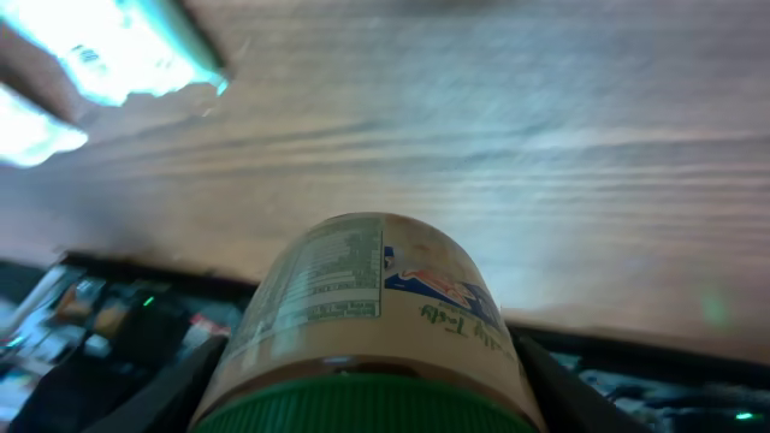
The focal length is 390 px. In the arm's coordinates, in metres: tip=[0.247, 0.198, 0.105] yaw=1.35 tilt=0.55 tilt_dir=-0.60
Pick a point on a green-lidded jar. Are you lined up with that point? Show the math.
Green-lidded jar: pixel (369, 350)
Where the gripper would land: (445, 84)
Offset right in the picture ≈ 0.000 m
Offset up in the picture ≈ 0.031 m (measured parallel to the ground, though from here the point appears below the landing spot)
Picture right, in the arm's axes = (cos(yaw), sin(yaw)) = (cos(1.35), sin(1.35)) = (0.219, 0.976)
Picture up, in the arm's axes = (-sin(yaw), cos(yaw)) = (-0.976, 0.219)
Move = offset right × picture right + offset up × picture up = 0.000 × (0.219, 0.976) + 0.031 × (-0.976, 0.219) = (-0.030, 0.007) m
Target = tip + move = (0.247, 0.198) + (-0.030, 0.007) = (0.217, 0.205) m
Length of the move = √((-0.030)² + 0.007²) = 0.031 m
Lined up (within 0.02 m)? 0.031 ≥ 0.02, so no
